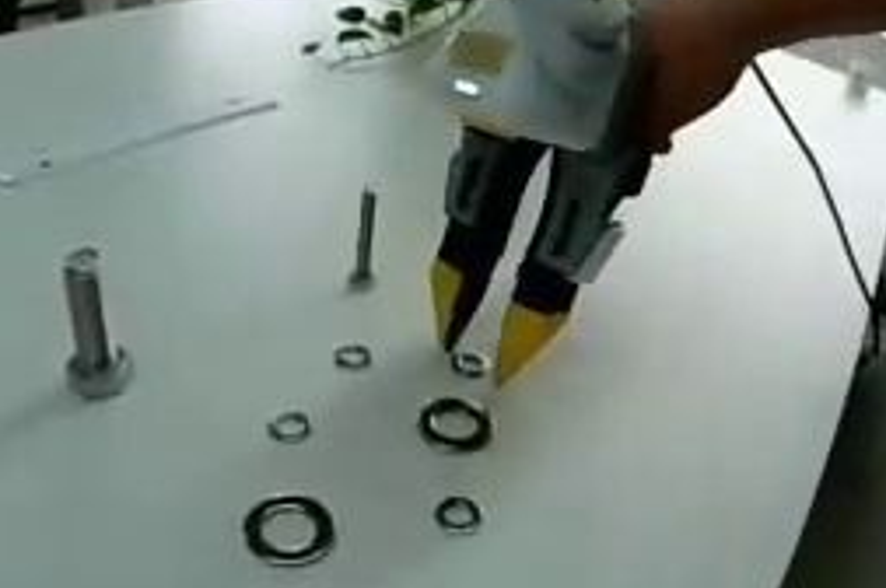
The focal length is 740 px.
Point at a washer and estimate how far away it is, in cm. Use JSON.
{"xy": [292, 505], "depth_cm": 28.4}
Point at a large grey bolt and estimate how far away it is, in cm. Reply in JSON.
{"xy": [96, 358], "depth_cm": 31.5}
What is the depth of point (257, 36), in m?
0.962
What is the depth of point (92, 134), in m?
0.595
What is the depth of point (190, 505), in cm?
27.8
